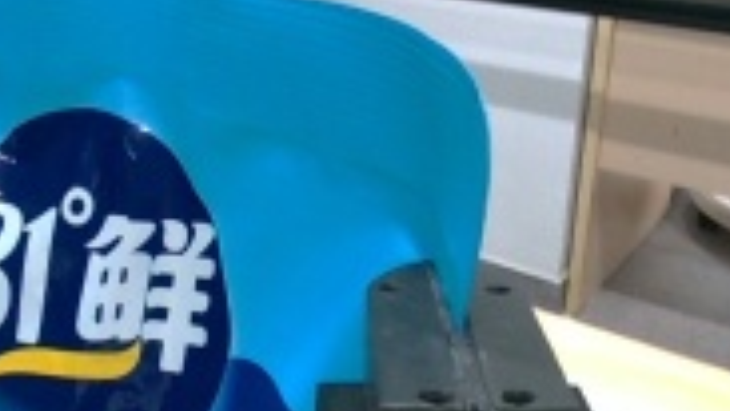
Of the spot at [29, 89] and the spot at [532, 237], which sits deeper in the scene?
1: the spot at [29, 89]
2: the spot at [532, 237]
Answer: 2
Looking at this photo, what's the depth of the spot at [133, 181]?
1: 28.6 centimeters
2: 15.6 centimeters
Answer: 2
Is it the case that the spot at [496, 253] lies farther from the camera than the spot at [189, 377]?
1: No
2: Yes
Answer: 2
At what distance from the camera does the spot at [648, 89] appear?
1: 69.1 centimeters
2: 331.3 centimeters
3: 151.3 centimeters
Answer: 3
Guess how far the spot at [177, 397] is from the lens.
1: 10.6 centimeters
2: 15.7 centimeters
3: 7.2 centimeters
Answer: 2
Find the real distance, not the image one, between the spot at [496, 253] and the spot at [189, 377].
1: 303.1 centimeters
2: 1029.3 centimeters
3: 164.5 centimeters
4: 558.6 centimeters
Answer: 3
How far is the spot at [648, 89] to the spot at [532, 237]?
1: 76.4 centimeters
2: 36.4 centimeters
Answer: 2
